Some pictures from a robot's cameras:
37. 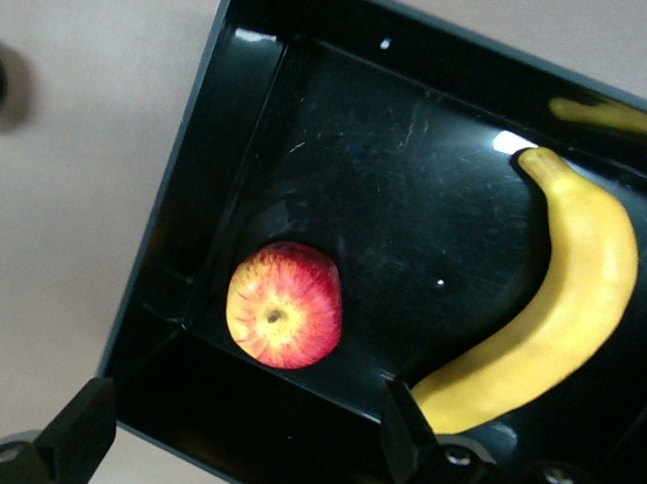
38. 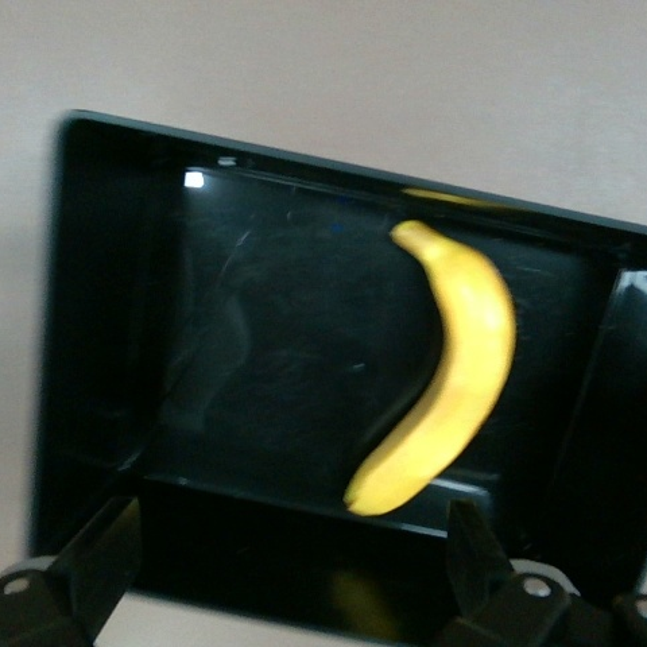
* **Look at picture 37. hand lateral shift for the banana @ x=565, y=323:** right by 6.6 in
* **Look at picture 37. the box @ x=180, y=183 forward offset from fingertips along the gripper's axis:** 2.4 in
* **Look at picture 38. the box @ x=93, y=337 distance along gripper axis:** 5.2 in
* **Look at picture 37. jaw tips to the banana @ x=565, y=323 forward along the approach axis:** 3.2 in
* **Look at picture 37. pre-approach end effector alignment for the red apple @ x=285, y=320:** right by 0.6 in, up by 0.3 in
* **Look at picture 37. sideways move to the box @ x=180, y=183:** left by 1.4 in
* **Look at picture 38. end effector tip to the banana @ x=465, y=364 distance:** 6.7 in
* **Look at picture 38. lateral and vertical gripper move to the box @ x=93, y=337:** left by 4.8 in, up by 1.8 in
